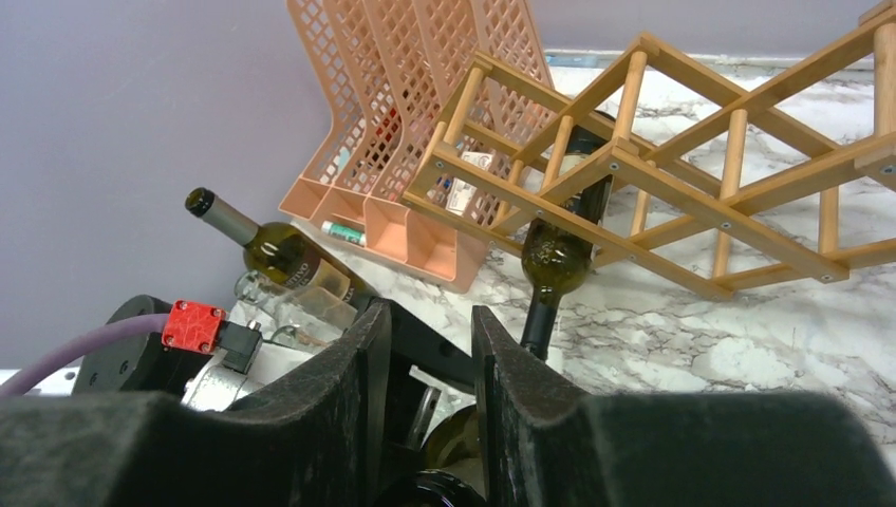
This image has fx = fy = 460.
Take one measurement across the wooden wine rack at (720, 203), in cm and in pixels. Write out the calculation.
Actual span ≈ 23.4 cm
Opposite edges: (640, 35), (672, 281)
Apparent span = √((672 - 640)² + (281 - 35)²) = 248 px
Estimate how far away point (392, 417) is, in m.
0.24
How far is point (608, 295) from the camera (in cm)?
52.7
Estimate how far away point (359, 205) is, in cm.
69.1
